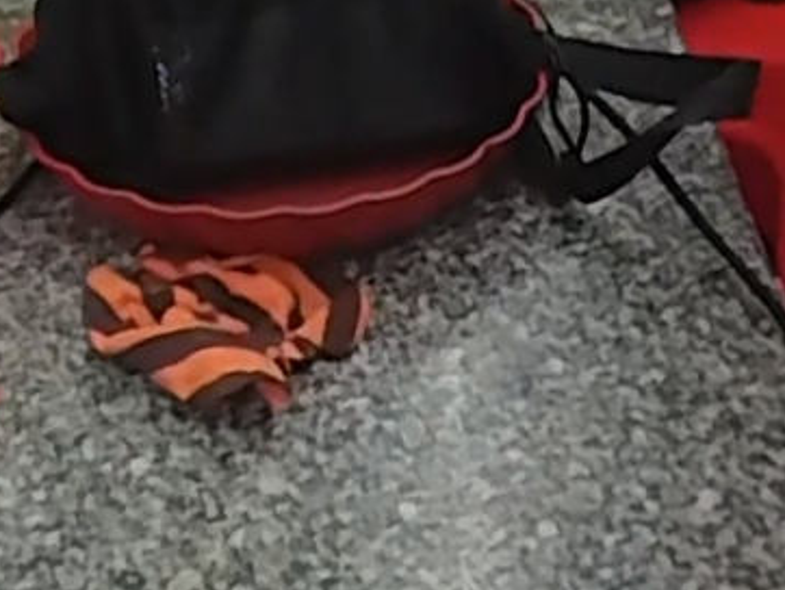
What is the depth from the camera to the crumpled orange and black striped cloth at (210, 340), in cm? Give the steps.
Edge pixels: (83, 316), (367, 331)
Real span parallel to the image plane ≈ 11.3 cm
Apparent span = √((367 − 83)² + (331 − 316)²) = 284 px
Focal length ≈ 1340 px
Distance = focal length × real span / apparent span = 1340 × 11.3 / 284 = 53.3 cm
